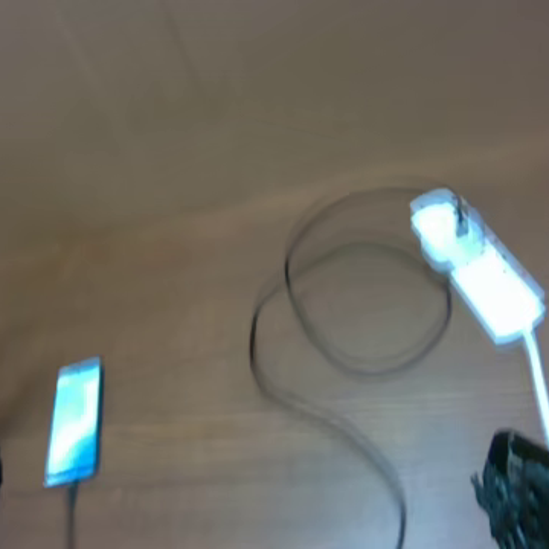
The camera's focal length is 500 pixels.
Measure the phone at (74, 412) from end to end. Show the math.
Real size ≈ 17.2 cm
Endpoints: (70, 482), (78, 364)
Size in pixels = √((78 − 70)² + (482 − 364)²) = 118 px
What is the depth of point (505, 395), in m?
0.524
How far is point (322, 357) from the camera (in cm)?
62.1
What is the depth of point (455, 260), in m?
0.599
